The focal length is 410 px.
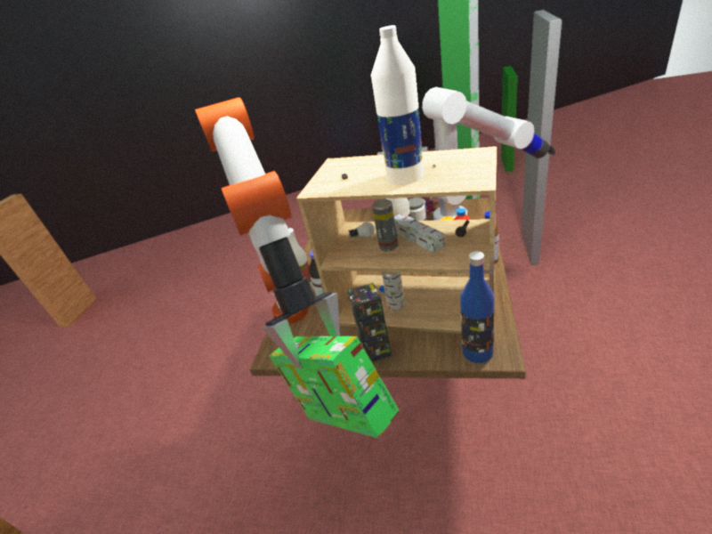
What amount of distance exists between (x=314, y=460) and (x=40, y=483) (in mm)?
1283

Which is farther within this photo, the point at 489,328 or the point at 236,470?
the point at 236,470

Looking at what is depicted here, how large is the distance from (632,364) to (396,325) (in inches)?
51.59

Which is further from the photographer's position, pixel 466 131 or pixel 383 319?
pixel 466 131

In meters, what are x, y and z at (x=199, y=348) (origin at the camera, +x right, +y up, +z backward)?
(-0.917, -0.478, -2.422)

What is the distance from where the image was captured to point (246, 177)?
704 millimetres

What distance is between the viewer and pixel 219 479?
1736mm

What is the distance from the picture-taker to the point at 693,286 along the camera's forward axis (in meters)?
2.121

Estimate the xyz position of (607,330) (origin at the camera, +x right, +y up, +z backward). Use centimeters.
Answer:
(121.5, -30.8, -199.3)

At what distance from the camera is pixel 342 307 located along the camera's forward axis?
4.148ft

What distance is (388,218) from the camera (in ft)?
3.427

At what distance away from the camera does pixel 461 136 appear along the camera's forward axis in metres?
2.284

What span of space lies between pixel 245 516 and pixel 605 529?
1.271 m

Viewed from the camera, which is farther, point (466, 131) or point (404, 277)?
point (466, 131)

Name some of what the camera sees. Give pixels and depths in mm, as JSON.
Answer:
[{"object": "box", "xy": [370, 321], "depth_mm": 1008}, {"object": "bulb", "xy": [362, 230], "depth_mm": 1159}, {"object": "bottle", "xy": [397, 111], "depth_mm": 846}]

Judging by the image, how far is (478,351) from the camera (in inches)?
39.29

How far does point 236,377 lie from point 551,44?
2185 mm

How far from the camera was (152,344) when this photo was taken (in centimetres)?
252.7
